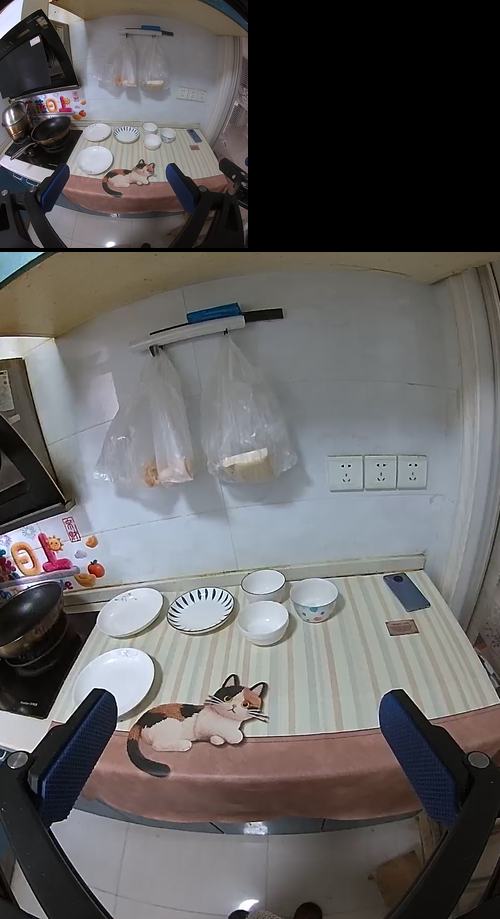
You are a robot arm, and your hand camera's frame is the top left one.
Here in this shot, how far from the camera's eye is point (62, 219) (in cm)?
81.7

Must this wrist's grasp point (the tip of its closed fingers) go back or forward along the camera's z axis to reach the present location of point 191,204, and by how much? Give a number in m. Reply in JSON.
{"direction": "back", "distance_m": 0.070}

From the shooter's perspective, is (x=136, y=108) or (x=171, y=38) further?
(x=136, y=108)

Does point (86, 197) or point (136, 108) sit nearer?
point (86, 197)

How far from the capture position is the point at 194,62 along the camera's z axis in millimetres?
611

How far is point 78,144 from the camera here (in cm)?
76.1

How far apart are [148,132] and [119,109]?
272mm

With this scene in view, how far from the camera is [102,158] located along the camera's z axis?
26.01 inches

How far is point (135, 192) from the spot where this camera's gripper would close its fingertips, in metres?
0.455

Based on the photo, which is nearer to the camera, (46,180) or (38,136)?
(46,180)

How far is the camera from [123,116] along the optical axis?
0.894m

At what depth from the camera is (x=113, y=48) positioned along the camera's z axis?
613 millimetres

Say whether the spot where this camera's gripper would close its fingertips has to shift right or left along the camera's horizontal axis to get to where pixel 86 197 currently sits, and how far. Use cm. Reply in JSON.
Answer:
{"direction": "left", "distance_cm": 17.9}

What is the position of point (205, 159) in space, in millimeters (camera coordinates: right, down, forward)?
(546, 224, 614)

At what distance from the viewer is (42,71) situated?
0.478 m

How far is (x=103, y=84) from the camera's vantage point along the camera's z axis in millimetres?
755

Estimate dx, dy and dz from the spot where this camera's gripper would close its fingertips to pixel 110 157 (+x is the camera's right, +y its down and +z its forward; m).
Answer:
(-0.072, 0.152, 0.528)

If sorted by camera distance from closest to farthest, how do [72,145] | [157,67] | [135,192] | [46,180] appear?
[46,180] < [135,192] < [157,67] < [72,145]

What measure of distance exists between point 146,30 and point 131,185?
84.1 centimetres

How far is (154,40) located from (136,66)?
20.1cm

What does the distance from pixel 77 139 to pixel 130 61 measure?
0.634 meters

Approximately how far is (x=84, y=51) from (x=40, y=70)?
1.002 feet

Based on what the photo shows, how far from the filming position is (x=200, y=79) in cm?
67.4

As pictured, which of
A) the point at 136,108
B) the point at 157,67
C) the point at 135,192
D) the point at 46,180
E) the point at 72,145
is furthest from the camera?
the point at 136,108

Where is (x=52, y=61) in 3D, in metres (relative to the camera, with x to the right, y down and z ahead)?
(-0.424, -0.388, 0.541)

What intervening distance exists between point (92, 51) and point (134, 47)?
0.261 metres

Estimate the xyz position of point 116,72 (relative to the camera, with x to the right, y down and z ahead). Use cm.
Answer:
(-4.2, -30.1, 63.7)
